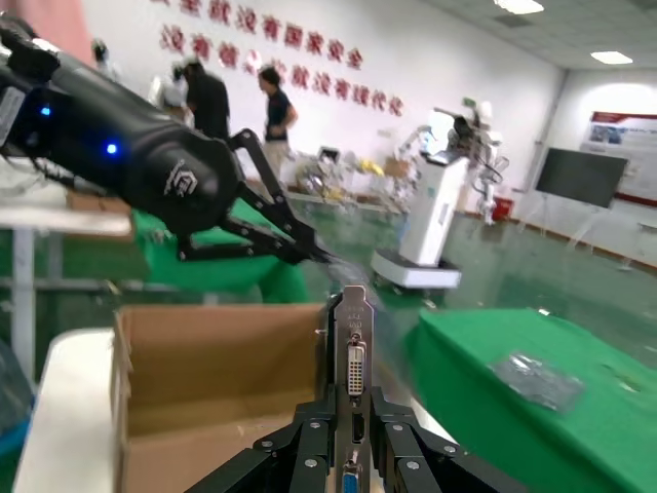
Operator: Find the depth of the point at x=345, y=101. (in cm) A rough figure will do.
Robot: 584 cm
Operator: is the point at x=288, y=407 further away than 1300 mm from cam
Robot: No
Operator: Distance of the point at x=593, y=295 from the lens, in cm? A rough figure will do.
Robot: 439 cm
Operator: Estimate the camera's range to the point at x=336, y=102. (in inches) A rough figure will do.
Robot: 228 in
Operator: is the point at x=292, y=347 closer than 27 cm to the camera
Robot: No
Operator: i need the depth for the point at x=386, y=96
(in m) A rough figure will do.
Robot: 6.02 m
